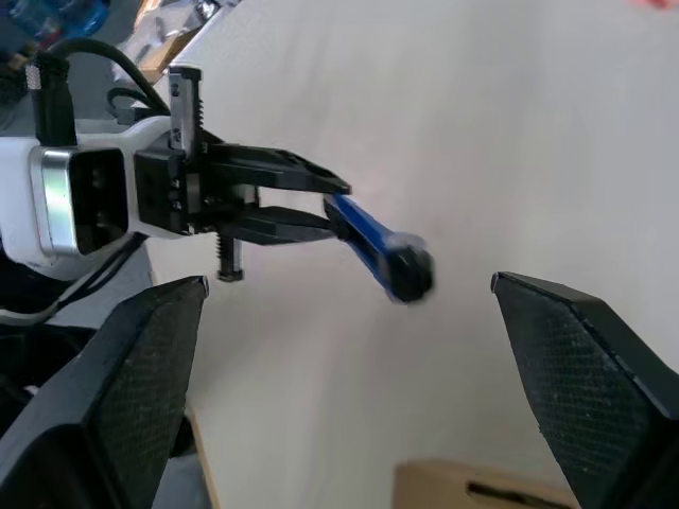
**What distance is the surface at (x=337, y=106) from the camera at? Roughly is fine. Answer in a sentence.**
Relative to the camera, the surface at (x=337, y=106) sits at a depth of 355 mm.

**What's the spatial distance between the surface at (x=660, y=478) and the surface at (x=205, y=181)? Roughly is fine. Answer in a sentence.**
From the surface at (x=660, y=478) to the surface at (x=205, y=181) it is 181 mm.

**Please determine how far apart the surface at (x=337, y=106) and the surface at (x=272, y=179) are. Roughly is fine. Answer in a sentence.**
The segment joining the surface at (x=337, y=106) and the surface at (x=272, y=179) has a length of 198 mm.

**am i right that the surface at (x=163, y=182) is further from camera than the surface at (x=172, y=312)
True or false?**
True.

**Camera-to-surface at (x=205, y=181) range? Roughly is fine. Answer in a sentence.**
In this image, the depth of the surface at (x=205, y=181) is roughly 191 mm.

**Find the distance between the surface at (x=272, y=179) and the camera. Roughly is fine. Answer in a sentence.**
Seen from the camera, the surface at (x=272, y=179) lies at a depth of 183 mm.

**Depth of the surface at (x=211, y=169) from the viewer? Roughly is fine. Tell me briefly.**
The camera depth at the surface at (x=211, y=169) is 190 mm.

